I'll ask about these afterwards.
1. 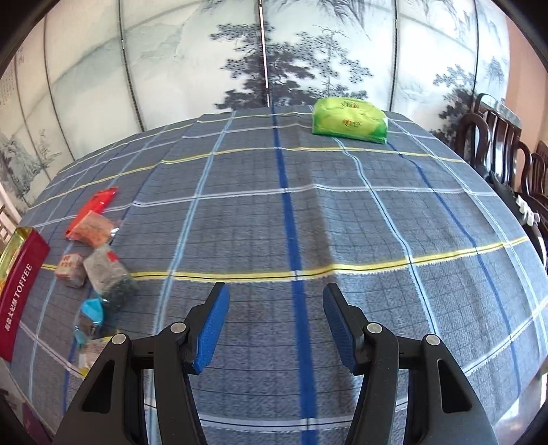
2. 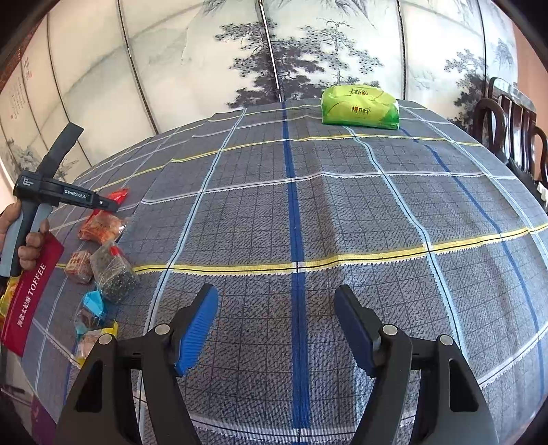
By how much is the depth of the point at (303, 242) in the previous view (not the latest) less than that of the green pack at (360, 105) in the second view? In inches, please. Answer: 3.8 inches
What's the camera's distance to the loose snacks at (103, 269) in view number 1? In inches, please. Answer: around 5.4 inches
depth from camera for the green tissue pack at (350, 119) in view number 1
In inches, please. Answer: around 12.1 inches
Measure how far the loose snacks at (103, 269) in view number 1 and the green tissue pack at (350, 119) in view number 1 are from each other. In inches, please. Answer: around 15.6 inches
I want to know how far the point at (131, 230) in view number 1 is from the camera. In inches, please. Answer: around 8.1 inches
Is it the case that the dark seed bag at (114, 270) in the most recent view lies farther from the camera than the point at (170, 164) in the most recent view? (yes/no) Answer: no
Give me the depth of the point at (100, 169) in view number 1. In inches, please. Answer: around 14.4 inches
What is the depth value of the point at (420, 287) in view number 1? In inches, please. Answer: around 5.5 inches
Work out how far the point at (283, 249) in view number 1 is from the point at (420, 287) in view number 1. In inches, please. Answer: around 4.9 inches
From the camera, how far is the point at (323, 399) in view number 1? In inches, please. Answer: around 3.8 inches
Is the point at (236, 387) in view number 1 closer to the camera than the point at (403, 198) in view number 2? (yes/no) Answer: yes
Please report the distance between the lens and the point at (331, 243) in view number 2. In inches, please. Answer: around 5.9 inches
